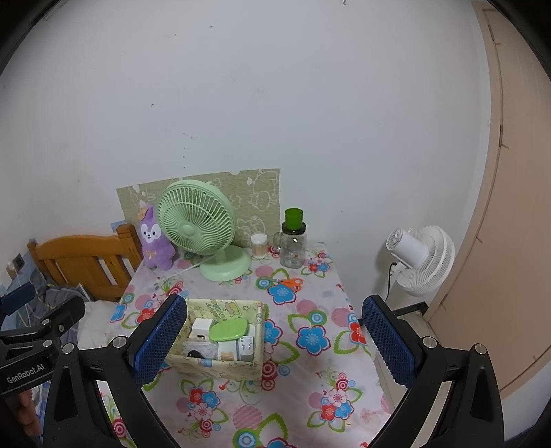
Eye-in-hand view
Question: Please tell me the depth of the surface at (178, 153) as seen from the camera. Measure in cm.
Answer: Approx. 58.3 cm

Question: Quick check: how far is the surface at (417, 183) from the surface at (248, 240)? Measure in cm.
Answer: Approx. 72.3 cm

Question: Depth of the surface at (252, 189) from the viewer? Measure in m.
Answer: Approx. 0.677 m

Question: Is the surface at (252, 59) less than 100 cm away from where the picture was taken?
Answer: Yes

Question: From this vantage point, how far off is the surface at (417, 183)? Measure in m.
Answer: Approx. 0.703 m

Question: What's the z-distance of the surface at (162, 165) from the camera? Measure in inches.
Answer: Approx. 23.4 in

